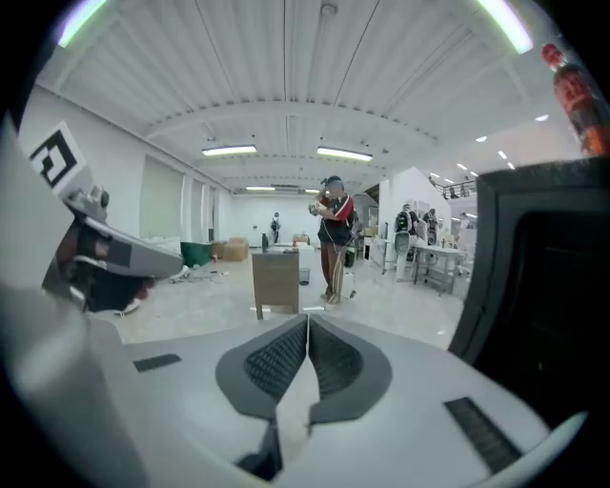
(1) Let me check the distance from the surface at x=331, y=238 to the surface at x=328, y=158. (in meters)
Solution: about 2.87 m
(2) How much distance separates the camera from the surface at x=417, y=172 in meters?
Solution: about 3.76 m
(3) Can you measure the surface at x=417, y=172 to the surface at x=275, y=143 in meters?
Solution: about 4.43 m
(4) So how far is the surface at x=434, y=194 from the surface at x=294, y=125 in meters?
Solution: about 5.07 m
